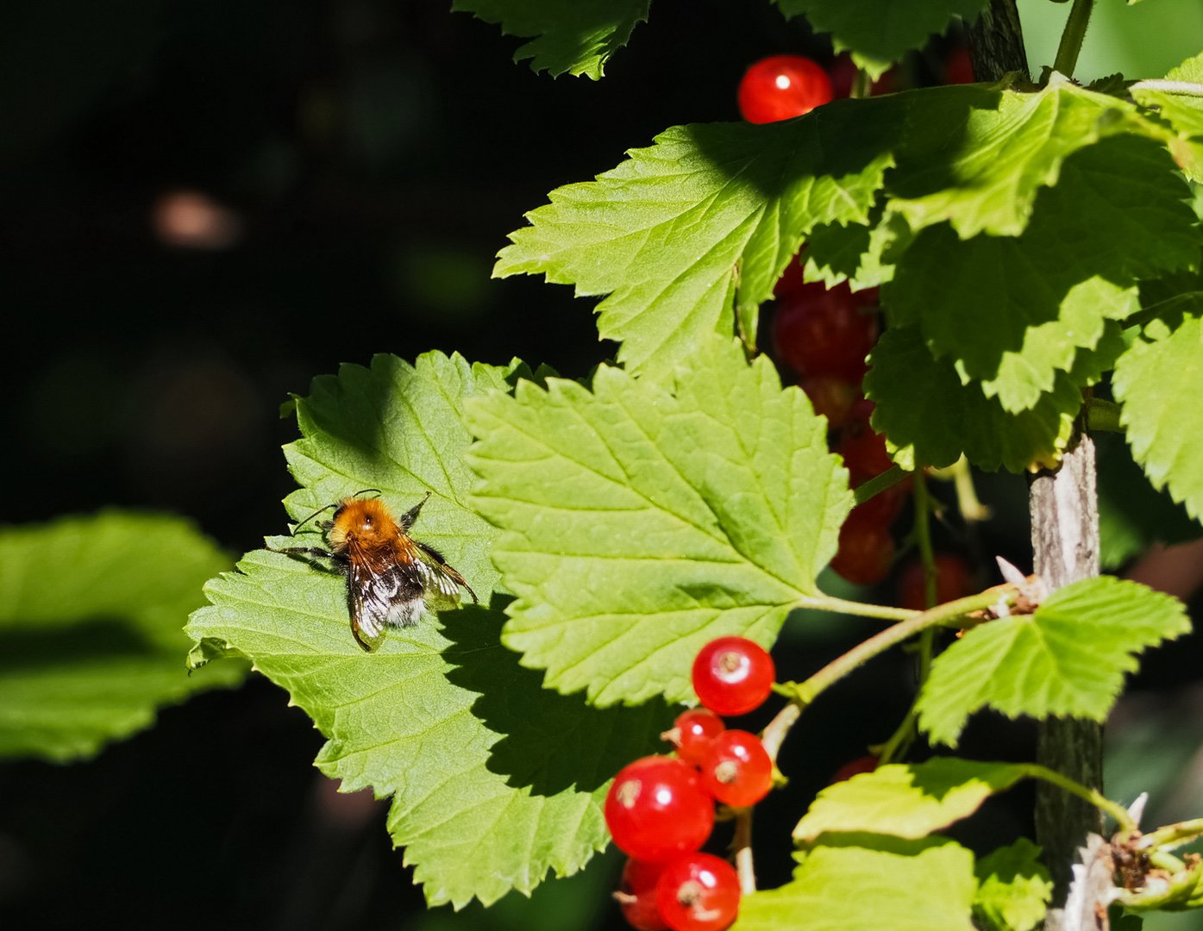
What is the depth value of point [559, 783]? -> 17.0 centimetres
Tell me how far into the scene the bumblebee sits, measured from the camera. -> 18.9 centimetres
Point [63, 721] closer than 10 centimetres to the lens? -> nope
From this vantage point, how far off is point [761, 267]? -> 16.5 centimetres
